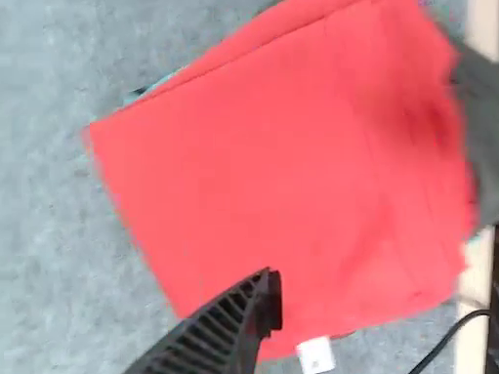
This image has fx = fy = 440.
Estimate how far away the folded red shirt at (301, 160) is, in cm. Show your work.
Physical span ≈ 16.6 cm
Edge pixels: (234, 34), (387, 320)
Span in the image = sqrt((387 - 234)^2 + (320 - 34)^2) = 324 px
Distance from the camera = focal length * physical span / span in the image = 440 * 16.6 / 324 = 22.5 cm
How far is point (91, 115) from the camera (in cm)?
25.9
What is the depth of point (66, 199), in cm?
26.7
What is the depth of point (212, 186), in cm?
22.9
